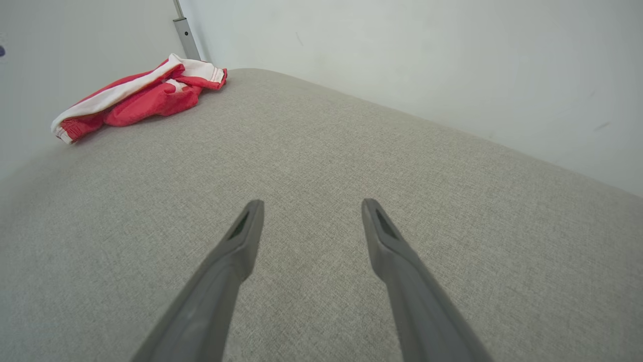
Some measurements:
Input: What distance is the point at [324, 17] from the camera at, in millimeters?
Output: 489 mm
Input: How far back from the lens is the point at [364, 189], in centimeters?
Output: 20.7 cm
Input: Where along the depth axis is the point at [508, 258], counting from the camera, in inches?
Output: 6.2 in
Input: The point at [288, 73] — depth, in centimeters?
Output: 64.2 cm
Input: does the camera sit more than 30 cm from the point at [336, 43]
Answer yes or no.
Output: yes
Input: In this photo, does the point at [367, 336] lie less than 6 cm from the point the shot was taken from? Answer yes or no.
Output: no
